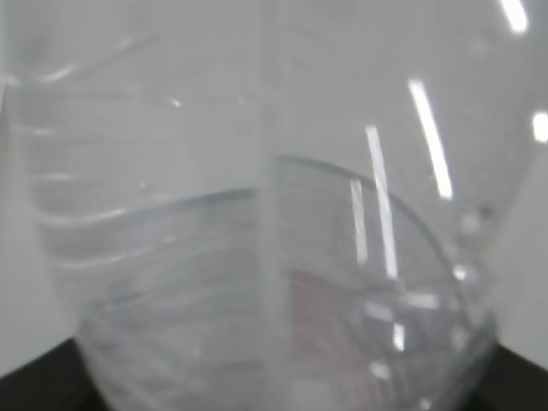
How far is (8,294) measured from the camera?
416mm

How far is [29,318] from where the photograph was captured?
0.410m

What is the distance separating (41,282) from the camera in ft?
1.373

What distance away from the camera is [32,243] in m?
0.426

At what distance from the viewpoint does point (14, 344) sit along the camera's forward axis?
405 millimetres

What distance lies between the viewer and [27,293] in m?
0.416

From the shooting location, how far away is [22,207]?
43.7cm
